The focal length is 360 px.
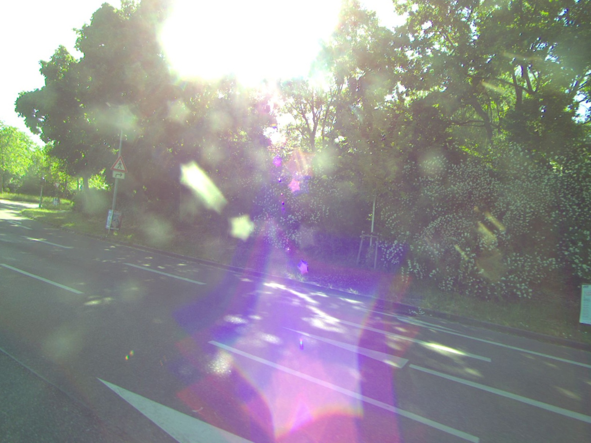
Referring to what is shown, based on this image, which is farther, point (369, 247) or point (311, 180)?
point (311, 180)

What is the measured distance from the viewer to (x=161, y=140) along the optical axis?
15.3 meters

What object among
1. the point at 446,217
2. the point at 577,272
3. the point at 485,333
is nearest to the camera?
the point at 485,333

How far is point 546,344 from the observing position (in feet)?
25.0

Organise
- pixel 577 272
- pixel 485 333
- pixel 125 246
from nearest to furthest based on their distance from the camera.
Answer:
pixel 485 333
pixel 577 272
pixel 125 246

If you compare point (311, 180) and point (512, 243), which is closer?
point (512, 243)

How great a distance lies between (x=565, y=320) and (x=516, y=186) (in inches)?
190

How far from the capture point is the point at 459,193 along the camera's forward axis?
1325 cm

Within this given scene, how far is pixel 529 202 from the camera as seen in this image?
39.6 ft

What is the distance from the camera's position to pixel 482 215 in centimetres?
1283

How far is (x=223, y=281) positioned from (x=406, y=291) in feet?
17.7

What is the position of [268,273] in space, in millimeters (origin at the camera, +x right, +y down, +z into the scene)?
(-871, 1605, 11604)

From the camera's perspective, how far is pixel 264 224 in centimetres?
1569

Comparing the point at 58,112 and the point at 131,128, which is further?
the point at 58,112

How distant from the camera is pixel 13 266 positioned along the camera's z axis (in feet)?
24.7

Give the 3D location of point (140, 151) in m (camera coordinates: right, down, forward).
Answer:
(-8.32, -3.63, 19.34)

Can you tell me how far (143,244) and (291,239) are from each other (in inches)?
242

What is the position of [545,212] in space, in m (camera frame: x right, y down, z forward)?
(7.96, -0.27, 11.87)

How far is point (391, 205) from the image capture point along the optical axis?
15.3 m

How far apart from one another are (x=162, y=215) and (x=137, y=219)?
2.35m

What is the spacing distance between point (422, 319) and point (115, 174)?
15.0 m

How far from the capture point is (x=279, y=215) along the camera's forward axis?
16382mm

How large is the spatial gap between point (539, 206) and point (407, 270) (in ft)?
14.8
